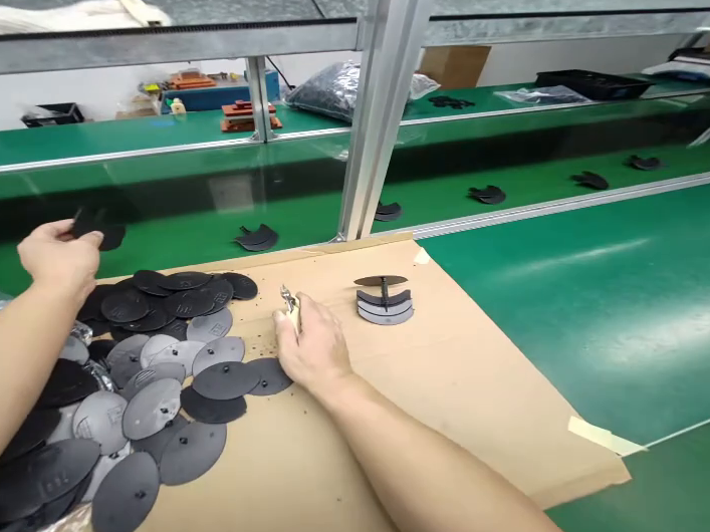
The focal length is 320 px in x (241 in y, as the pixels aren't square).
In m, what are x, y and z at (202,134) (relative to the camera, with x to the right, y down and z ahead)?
(-0.626, -0.724, 1.153)

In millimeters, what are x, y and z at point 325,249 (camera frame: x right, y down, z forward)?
(-53, -37, 530)

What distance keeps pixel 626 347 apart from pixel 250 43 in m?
0.641

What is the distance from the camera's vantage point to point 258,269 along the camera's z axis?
1.616 ft

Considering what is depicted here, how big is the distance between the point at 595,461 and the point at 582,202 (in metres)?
0.628

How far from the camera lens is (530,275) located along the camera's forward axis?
0.574 meters

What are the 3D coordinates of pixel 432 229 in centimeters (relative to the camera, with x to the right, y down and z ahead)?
(13.5, -8.9, 60.4)

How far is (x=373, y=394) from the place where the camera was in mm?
333

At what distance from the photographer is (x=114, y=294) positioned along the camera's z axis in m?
0.389

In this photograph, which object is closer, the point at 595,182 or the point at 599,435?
the point at 599,435

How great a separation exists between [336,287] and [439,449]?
255 mm

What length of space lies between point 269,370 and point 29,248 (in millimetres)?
316

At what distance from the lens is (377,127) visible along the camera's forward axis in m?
0.348

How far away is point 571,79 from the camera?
1469mm

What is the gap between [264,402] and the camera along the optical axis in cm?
35.6

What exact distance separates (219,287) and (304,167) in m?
1.110

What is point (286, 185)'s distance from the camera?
1.537 m

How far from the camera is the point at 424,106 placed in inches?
48.28

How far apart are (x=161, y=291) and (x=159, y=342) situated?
0.344 feet
